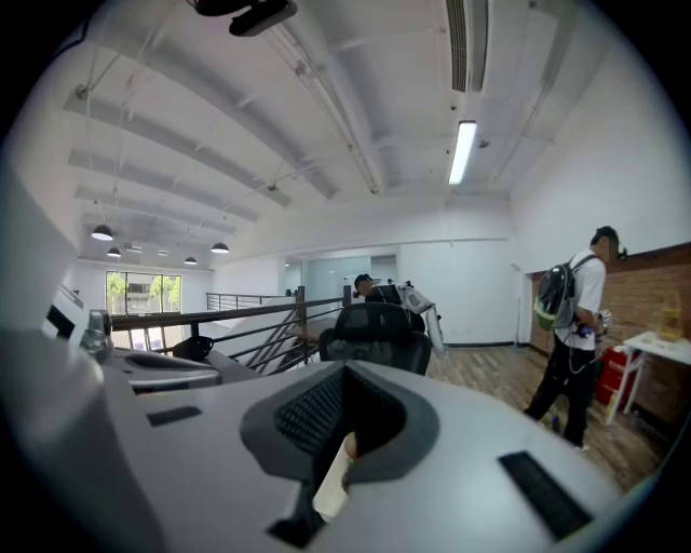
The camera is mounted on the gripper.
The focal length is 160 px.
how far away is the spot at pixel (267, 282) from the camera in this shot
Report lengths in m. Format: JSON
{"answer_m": 4.65}
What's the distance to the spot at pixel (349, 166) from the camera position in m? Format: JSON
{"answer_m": 2.73}
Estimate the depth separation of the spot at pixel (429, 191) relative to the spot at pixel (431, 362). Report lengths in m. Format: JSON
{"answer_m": 0.62}
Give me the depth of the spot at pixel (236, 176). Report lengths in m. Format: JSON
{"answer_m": 2.71}
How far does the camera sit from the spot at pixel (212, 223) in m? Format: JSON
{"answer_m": 4.23}
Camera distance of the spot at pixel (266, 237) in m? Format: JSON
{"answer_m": 4.56}
